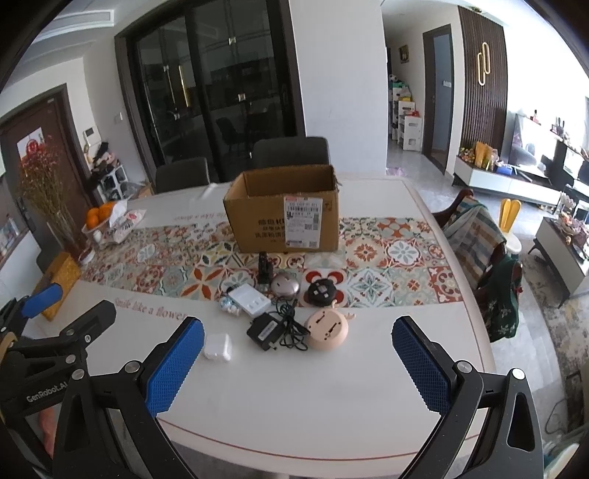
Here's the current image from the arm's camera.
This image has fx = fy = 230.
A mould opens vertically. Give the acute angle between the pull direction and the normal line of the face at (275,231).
88 degrees
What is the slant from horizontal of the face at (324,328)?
6 degrees
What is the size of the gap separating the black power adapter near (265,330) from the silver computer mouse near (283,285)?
2.1 inches
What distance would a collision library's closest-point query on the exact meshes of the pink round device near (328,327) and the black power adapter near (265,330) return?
1.3 inches
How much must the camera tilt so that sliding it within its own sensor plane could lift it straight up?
39 degrees
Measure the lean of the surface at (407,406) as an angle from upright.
90 degrees
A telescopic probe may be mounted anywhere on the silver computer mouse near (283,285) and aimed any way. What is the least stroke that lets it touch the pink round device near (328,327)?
2.6 inches
